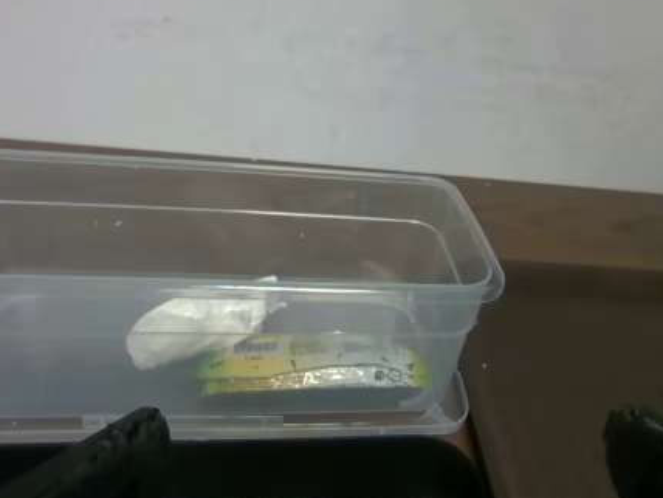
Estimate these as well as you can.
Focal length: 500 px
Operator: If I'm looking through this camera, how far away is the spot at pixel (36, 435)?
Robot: 10.7 inches or so.
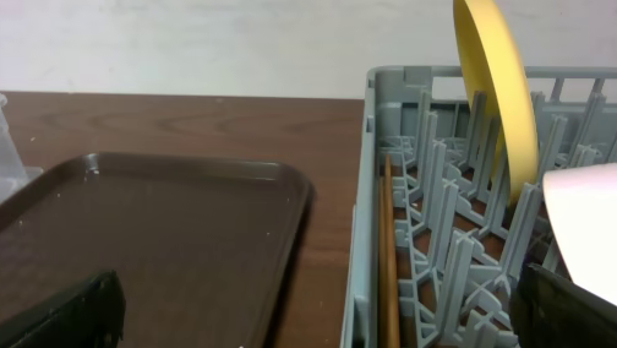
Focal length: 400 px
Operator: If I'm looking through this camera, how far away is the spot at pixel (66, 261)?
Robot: 13.4 inches or so.
